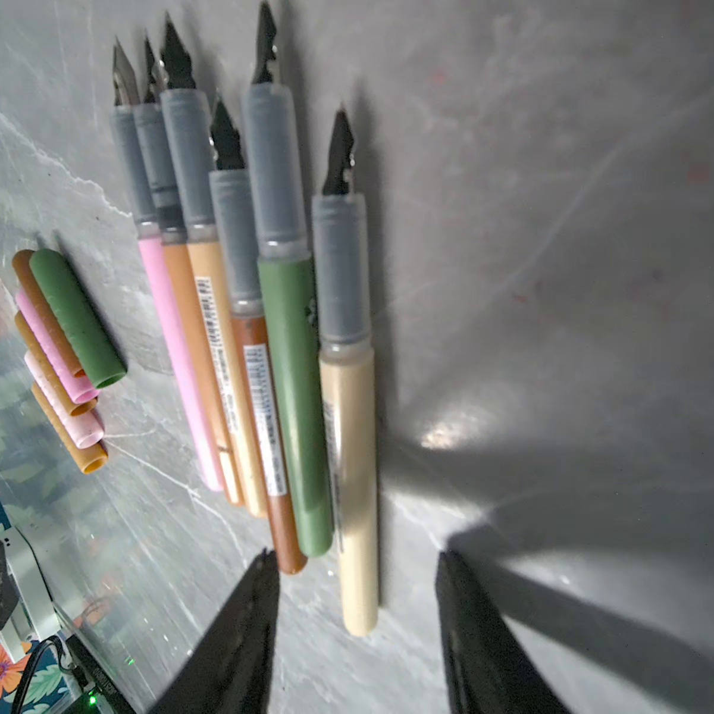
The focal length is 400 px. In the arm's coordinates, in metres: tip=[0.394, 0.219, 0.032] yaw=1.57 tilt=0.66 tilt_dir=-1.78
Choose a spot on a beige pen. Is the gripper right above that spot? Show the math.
Beige pen: at (350, 433)
Where the gripper would land: (374, 542)
Offset right in the picture ≈ -0.003 m
Offset up in the picture ≈ 0.031 m
Picture right, in the arm's axes = (cos(yaw), sin(yaw)) = (cos(1.57), sin(1.57)) = (0.001, 1.000)
Picture up, in the arm's axes = (-sin(yaw), cos(yaw)) = (-1.000, 0.001)
Move = offset right × picture right + offset up × picture up = -0.003 × (0.001, 1.000) + 0.031 × (-1.000, 0.001) = (-0.031, -0.003) m
Goal = tip + move = (0.394, 0.219) + (-0.031, -0.003) = (0.363, 0.216) m
Distance to move = √((-0.031)² + (-0.003)²) = 0.031 m
Lined up (within 0.02 m)? 0.031 ≥ 0.02, so no
